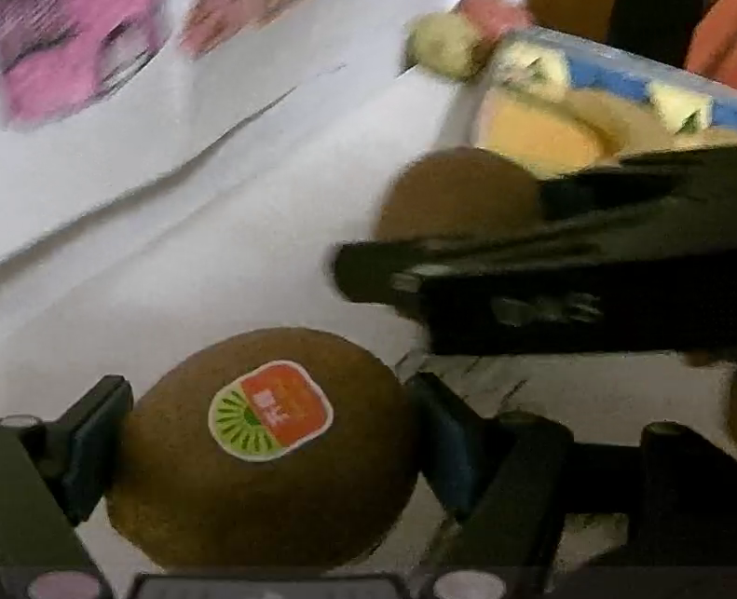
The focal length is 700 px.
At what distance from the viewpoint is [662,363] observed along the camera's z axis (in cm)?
27.6

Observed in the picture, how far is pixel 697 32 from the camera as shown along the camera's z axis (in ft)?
2.313

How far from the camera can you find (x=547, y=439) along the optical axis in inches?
4.05

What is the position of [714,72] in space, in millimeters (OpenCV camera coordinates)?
(424, -255, 724)

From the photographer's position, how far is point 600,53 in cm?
50.2

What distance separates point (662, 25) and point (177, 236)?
67.4 cm

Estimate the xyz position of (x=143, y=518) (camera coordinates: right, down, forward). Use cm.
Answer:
(-3.9, 4.1, 11.6)

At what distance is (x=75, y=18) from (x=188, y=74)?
63 millimetres

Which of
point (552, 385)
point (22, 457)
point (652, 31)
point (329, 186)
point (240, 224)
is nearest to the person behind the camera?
point (22, 457)

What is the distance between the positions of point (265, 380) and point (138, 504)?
0.033m

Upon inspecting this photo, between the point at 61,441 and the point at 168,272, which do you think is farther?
the point at 168,272

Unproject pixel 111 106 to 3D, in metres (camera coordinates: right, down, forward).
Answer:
(-0.089, -0.067, 0.223)

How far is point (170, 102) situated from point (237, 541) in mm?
188

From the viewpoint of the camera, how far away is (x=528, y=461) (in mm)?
95

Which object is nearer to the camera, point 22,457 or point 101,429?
point 22,457

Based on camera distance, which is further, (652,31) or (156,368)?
(652,31)

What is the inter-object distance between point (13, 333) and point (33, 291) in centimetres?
1.7

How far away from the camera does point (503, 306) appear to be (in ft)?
0.457

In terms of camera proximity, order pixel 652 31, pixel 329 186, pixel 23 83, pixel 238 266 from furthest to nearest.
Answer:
pixel 652 31 → pixel 329 186 → pixel 238 266 → pixel 23 83

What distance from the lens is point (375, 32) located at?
44.8cm

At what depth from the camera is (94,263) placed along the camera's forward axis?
10.07 inches

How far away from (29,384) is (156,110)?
11.2 cm

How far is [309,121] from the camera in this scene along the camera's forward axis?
1.276 ft
